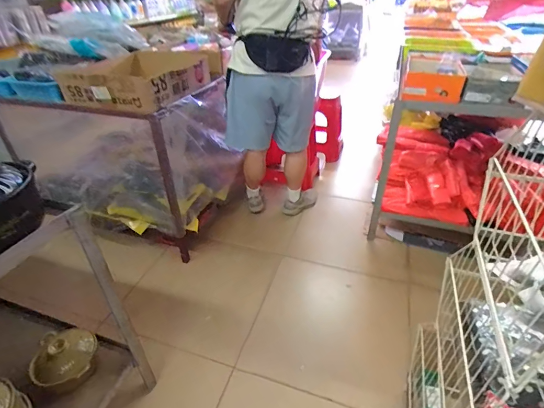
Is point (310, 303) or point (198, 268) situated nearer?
point (310, 303)

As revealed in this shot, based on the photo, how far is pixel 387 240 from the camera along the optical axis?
1710mm

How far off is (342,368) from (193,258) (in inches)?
34.92

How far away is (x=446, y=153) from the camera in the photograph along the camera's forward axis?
180.1 centimetres

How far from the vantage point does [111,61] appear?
152.9 cm

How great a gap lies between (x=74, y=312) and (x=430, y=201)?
169.2 cm

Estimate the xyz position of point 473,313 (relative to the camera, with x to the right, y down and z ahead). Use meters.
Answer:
(0.493, 0.269, 0.773)

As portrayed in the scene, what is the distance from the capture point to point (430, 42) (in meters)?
1.722

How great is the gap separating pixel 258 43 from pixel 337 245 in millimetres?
1109

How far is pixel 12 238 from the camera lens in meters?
0.580

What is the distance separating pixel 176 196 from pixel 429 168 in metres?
1.350

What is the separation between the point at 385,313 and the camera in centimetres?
135.4

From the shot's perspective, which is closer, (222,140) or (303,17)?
(303,17)

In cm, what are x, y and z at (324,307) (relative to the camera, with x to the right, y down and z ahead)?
(23.5, 46.6, 142.2)

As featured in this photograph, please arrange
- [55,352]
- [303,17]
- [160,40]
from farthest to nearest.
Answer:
1. [160,40]
2. [303,17]
3. [55,352]

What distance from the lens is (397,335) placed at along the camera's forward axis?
1.270 metres

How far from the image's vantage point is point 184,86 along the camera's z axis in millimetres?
1353

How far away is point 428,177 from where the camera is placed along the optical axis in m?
1.705

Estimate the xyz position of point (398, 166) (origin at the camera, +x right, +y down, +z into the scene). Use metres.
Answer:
(0.719, -0.213, 1.793)

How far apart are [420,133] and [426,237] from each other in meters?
0.756

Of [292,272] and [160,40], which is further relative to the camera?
[160,40]

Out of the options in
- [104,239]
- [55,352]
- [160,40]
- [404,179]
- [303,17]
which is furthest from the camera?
[160,40]

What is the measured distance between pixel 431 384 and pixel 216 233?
1313 millimetres
